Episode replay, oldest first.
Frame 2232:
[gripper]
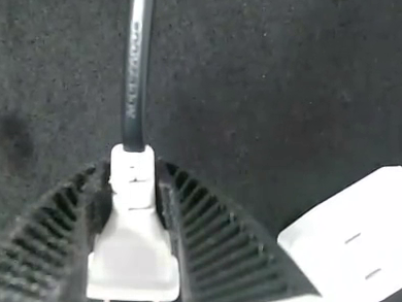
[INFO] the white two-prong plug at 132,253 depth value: 120 millimeters.
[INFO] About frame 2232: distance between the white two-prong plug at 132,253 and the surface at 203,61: 70 millimeters.
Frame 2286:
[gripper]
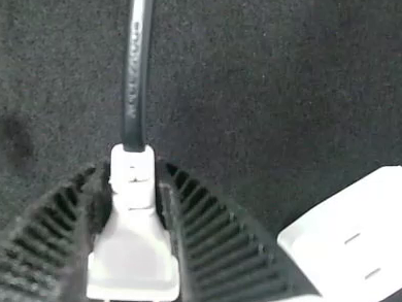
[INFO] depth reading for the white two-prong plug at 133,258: 120 millimeters.
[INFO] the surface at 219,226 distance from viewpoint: 106 millimeters.
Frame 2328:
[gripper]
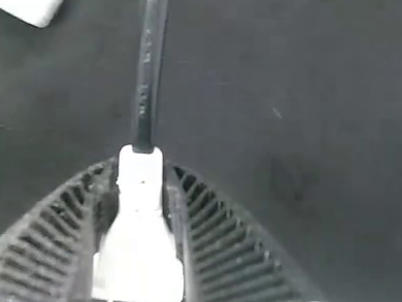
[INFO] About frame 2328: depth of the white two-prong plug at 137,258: 119 millimeters.
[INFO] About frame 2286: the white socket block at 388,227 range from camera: 155 millimeters.
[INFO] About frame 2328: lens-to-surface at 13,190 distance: 226 millimeters.
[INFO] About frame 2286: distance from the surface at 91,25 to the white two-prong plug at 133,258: 80 millimeters.
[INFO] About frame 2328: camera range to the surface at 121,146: 236 millimeters.
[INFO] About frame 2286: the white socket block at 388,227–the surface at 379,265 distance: 12 millimeters.
